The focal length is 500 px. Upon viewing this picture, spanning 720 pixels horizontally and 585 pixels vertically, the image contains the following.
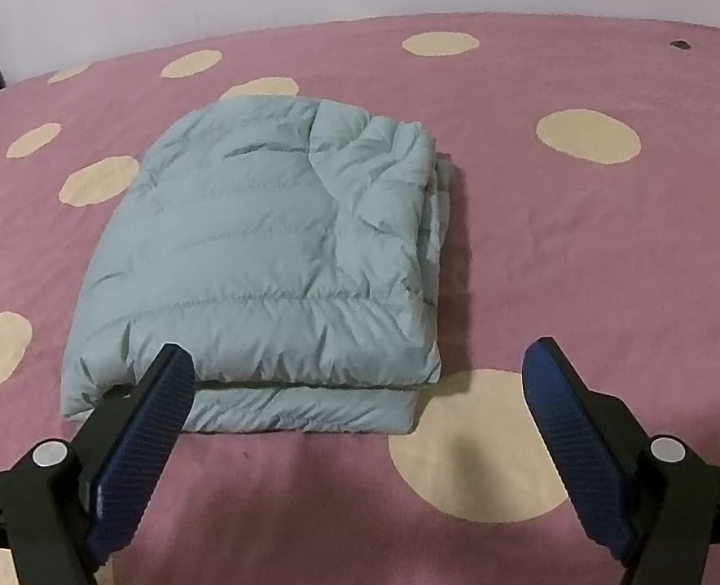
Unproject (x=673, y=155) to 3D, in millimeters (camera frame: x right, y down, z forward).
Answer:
(274, -109, 360)

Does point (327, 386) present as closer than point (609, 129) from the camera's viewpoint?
Yes

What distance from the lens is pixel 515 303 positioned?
0.923 ft

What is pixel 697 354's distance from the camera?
0.231m

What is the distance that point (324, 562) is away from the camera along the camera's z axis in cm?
19.4

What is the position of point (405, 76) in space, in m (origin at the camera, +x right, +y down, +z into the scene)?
(0.051, -0.240, 0.520)

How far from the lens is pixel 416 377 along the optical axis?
23.9 centimetres

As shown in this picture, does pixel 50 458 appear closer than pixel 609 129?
Yes

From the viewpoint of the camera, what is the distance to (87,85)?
2.294 feet

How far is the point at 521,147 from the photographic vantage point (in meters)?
0.392

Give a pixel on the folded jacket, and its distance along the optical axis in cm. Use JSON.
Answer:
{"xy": [264, 269], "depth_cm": 25.6}

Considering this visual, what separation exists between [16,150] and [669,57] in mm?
890

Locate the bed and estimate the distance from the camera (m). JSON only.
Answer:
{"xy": [679, 244], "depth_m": 0.289}

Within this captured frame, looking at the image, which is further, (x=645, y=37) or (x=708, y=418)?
(x=645, y=37)

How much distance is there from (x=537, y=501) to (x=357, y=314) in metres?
0.123

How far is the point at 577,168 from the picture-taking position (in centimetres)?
36.1

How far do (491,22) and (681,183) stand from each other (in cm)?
42.8

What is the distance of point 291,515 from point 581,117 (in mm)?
410

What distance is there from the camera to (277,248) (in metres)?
0.266
